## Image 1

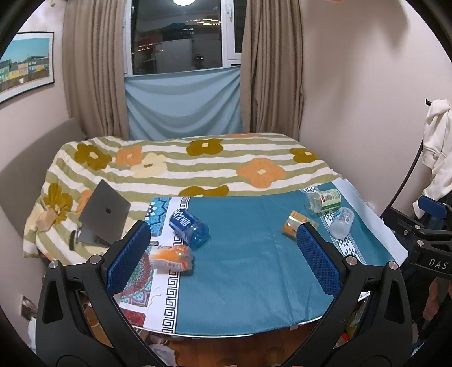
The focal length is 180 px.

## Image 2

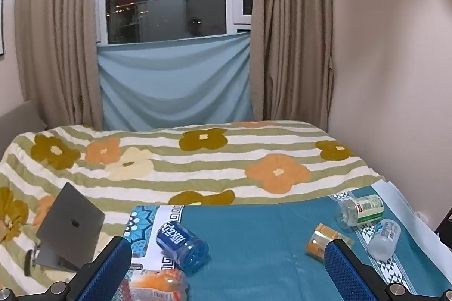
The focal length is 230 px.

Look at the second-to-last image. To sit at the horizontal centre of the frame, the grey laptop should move right.
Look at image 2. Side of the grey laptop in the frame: left.
